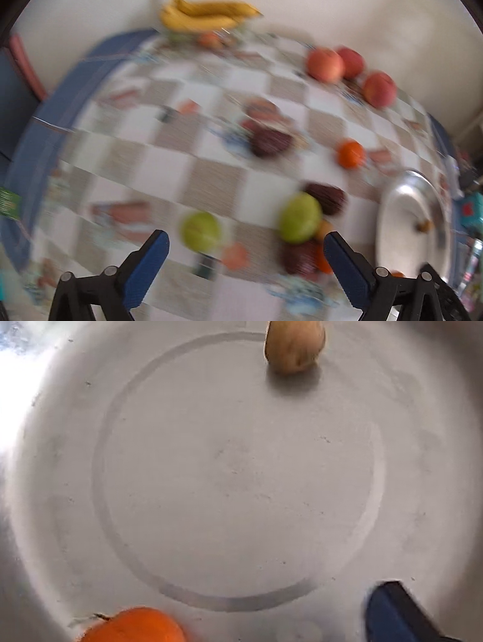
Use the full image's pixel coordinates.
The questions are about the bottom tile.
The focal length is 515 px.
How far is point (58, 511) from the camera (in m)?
0.200
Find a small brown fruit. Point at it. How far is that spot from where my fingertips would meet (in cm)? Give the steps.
Where the fingertips would meet: pixel (173, 587), depth: about 12.9 cm
Small brown fruit: pixel (294, 350), depth: about 18.9 cm
Ahead = object depth - fingertip depth = 18.9 - 12.9 = 6.0 cm
Right of the fingertips: about 4.7 cm
Down from the fingertips: about -7.3 cm
Total distance = sqrt(ahead^2 + right^2 + down^2) = sqrt(6.0^2 + 4.7^2 + (-7.3)^2) = 10.6 cm
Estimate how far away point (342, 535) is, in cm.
17.4
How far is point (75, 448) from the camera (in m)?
0.209
